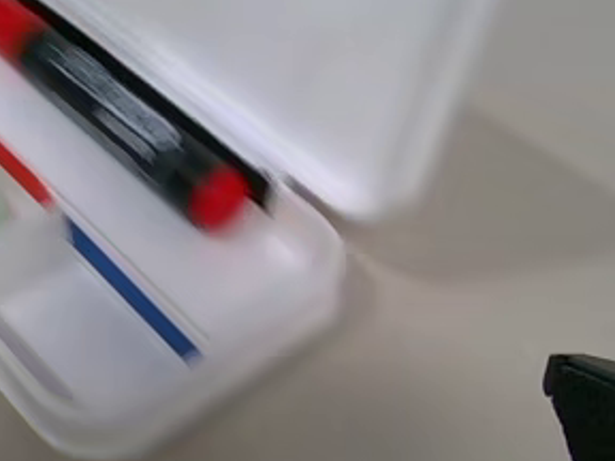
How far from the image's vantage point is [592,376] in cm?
9.6

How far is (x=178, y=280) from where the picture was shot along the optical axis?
22.9cm

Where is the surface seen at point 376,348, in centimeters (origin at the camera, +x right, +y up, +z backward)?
(1.8, -3.1, -22.0)

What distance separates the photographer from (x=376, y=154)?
22.1 centimetres

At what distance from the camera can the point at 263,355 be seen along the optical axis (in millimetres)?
215

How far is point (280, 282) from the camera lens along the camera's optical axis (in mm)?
231

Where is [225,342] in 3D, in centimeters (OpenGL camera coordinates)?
(-2.1, -2.9, -21.4)

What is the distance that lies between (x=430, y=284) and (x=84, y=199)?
4.08 inches

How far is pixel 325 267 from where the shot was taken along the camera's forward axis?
0.23 metres

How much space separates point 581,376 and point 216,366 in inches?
4.93

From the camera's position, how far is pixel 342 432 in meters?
0.20

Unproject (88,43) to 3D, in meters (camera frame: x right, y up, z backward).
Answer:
(-0.070, 0.060, -0.269)

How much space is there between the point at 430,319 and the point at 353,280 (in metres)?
0.02

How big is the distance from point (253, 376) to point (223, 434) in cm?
1.9

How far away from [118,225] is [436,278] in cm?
9.2

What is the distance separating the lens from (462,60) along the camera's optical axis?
0.19 metres

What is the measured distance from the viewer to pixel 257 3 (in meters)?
0.23
